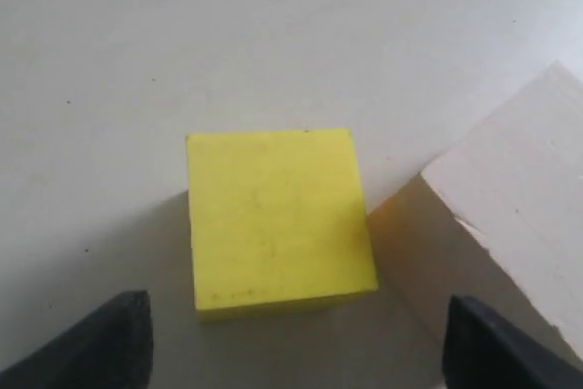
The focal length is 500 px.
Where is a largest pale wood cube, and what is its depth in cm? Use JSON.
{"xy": [511, 222], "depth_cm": 16.2}
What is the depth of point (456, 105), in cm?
27.1
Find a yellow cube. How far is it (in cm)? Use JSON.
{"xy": [279, 235], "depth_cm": 16.5}
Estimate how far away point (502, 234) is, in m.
0.16
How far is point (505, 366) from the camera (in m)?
0.09
